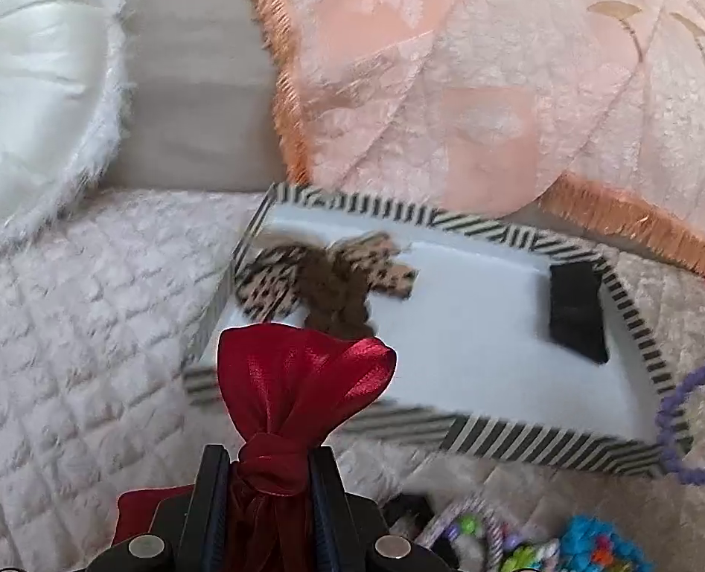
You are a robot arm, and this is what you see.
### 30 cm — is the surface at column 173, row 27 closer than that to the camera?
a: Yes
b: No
b: No

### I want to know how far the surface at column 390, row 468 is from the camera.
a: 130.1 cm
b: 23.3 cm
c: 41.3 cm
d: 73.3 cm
b: 23.3 cm

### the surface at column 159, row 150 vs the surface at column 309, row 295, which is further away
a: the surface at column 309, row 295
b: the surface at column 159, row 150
b: the surface at column 159, row 150

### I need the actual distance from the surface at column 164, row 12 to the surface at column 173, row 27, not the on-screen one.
2.1 cm

